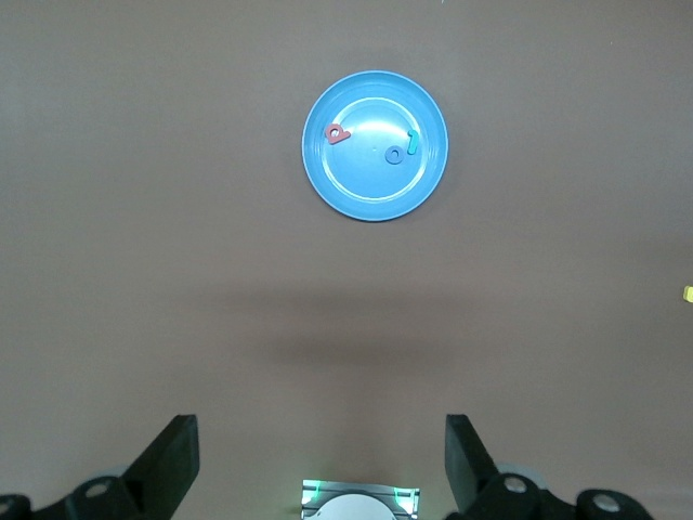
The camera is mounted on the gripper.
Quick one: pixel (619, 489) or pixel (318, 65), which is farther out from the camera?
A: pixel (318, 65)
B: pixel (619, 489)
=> B
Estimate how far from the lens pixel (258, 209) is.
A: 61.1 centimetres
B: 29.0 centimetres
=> A
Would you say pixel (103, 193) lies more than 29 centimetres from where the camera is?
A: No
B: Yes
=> B
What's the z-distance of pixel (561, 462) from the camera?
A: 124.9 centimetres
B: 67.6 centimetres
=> B
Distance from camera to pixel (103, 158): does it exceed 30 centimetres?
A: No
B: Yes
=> B
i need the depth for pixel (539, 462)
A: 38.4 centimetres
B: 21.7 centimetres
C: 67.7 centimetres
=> C
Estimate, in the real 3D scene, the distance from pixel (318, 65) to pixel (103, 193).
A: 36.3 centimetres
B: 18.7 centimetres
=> A
